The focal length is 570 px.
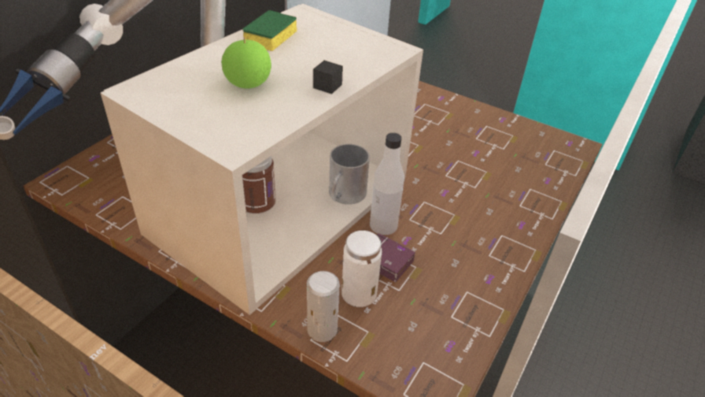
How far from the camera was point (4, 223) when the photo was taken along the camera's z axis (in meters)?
2.111

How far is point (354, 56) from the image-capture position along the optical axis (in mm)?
1081

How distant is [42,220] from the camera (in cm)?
134.1

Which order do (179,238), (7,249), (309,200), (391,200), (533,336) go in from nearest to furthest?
(533,336) < (179,238) < (391,200) < (309,200) < (7,249)

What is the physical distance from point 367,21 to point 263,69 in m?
1.974

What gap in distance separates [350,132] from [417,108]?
1.019ft

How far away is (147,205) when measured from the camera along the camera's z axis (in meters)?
1.066

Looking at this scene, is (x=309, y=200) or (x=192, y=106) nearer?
(x=192, y=106)

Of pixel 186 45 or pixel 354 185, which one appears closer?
pixel 354 185

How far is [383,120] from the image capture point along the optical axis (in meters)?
1.255

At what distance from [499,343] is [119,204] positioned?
2.740 ft

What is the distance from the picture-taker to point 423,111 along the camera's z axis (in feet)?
5.130

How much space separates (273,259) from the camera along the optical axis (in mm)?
1108

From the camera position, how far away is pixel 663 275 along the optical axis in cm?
206.9

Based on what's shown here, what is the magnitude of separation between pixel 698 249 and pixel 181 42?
2005 millimetres

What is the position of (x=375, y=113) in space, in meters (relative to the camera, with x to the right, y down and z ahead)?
(0.052, -0.188, 1.260)

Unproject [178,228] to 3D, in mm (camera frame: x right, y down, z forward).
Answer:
(-317, 54, 1029)

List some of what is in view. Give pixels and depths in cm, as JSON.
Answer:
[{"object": "can", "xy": [322, 306], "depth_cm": 92.0}, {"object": "box", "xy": [394, 258], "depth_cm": 110.9}, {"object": "cube", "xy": [327, 76], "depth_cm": 95.6}, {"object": "sponge", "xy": [271, 29], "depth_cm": 107.9}]
